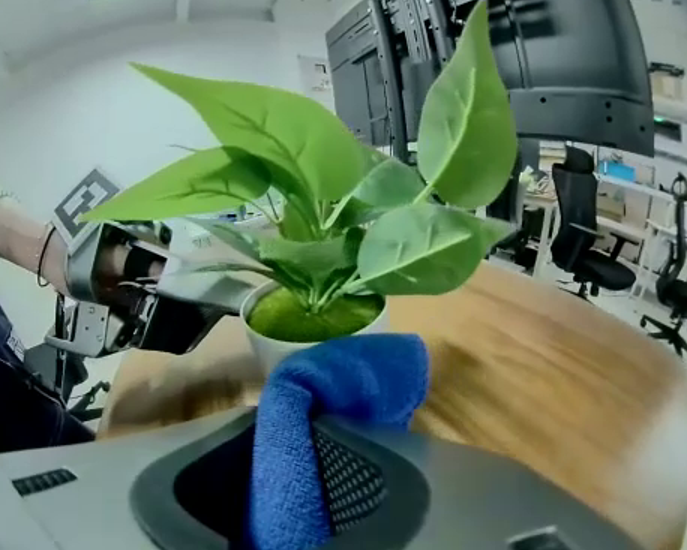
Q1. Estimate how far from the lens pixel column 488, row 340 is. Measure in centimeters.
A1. The z-distance from the camera to pixel column 488, row 340 is 21.8 centimeters.

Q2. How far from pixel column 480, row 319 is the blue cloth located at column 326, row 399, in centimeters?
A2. The Euclidean distance from the blue cloth located at column 326, row 399 to pixel column 480, row 319 measures 22.9 centimeters.

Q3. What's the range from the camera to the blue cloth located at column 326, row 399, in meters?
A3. Relative to the camera, the blue cloth located at column 326, row 399 sits at a depth of 0.095 meters.

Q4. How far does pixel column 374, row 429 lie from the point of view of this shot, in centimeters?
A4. Pixel column 374, row 429 is at a depth of 7.9 centimeters.

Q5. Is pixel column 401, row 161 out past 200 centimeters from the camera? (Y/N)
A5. N

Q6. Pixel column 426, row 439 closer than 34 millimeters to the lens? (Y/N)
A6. N

